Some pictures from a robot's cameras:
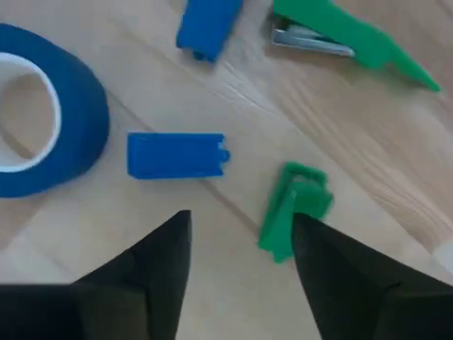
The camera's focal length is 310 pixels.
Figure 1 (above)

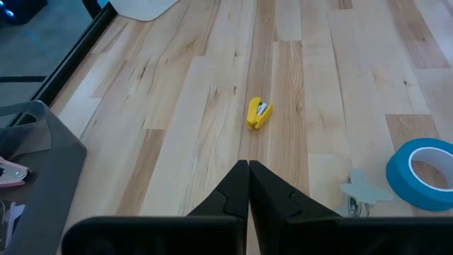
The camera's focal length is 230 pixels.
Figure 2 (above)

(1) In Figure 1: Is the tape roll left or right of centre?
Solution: left
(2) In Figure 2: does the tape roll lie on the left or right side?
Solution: right
